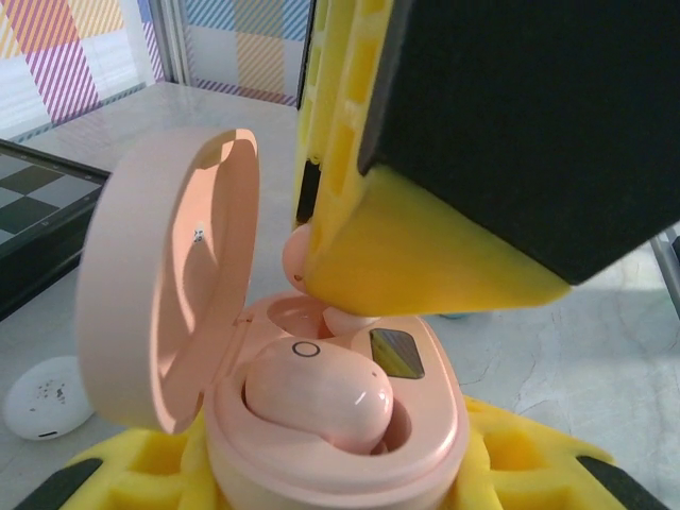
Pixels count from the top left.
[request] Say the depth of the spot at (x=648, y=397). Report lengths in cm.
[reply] about 27.5 centimetres
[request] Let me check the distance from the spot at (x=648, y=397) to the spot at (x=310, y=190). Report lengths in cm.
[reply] about 30.5 centimetres
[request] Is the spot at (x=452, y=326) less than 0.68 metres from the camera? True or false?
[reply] true
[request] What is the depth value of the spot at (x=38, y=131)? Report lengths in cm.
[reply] about 54.8 centimetres
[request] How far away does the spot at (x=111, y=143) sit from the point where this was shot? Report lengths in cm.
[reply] about 50.9 centimetres
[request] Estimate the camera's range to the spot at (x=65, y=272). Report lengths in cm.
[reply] about 33.0 centimetres
